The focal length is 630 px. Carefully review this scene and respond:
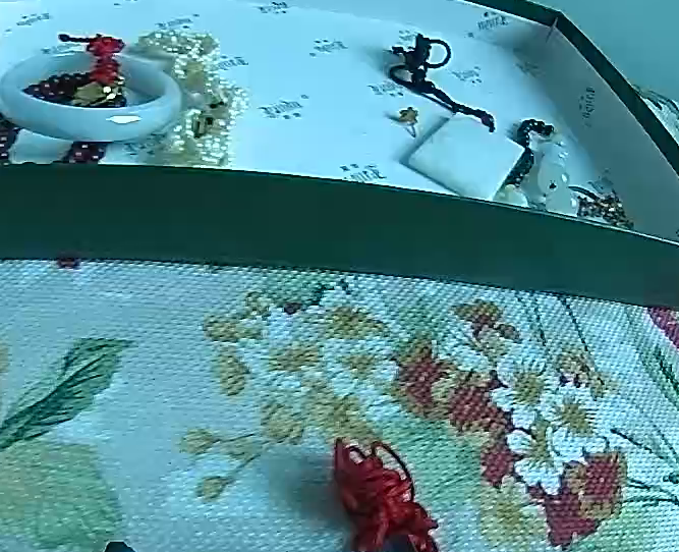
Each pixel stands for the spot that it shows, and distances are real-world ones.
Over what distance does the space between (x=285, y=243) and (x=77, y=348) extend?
0.214ft

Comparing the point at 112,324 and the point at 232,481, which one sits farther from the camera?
the point at 112,324

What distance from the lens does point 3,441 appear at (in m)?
0.130

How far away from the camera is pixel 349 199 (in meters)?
0.169

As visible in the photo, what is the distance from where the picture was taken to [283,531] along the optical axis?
133 millimetres

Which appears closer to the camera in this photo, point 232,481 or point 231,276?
point 232,481

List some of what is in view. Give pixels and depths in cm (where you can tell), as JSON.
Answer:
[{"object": "green tray", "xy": [253, 220], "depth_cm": 17.0}, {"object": "white pendant", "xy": [462, 154], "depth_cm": 25.1}, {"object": "white bangle", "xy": [91, 103]}]

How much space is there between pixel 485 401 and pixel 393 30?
0.238 meters

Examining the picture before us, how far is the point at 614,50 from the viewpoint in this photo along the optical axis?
43.5 cm

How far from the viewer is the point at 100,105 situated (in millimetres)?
211

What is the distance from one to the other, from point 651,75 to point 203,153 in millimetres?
412

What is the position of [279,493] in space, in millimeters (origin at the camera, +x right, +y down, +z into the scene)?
(-14, 51, 140)

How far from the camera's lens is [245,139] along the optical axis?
0.755 ft

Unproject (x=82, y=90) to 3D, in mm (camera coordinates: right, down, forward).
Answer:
(-92, -73, 213)

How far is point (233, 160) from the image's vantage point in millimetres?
219

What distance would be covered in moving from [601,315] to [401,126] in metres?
0.112

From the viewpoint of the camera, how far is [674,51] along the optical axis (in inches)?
17.18

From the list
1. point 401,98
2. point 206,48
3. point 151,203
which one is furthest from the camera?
point 401,98
